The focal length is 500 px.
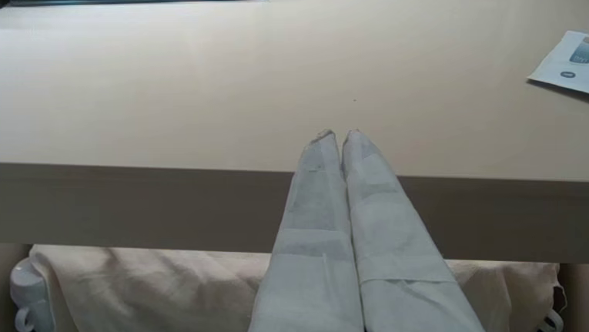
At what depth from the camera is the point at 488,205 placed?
1.217 ft

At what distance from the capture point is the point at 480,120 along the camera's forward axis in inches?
15.97

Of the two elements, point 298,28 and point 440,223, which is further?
point 298,28

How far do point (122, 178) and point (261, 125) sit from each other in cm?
11.3

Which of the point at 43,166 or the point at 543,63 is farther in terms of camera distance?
the point at 543,63

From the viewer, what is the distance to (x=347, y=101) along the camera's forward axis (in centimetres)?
42.8

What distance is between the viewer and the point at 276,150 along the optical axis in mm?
377

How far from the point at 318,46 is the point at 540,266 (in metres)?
0.417

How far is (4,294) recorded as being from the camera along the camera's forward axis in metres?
0.693

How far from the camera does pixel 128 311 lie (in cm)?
69.5

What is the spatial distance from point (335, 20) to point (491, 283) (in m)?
0.381

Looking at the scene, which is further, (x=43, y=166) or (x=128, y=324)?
(x=128, y=324)

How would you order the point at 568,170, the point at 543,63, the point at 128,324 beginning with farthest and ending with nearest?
the point at 128,324
the point at 543,63
the point at 568,170

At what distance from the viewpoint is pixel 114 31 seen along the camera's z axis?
53.0cm

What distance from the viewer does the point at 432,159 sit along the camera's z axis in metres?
0.371

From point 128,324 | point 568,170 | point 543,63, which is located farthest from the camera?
point 128,324

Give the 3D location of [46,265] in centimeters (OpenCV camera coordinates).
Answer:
(-33.9, 13.6, 68.3)

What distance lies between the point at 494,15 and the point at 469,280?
32.1 centimetres

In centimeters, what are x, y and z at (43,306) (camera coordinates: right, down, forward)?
(-34.8, 19.5, 69.1)

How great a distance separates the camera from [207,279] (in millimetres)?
680

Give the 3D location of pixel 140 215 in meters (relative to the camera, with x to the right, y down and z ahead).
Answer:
(-0.123, 0.040, 0.401)

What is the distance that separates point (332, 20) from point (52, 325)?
0.566 m

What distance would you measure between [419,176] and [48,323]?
59.8 centimetres
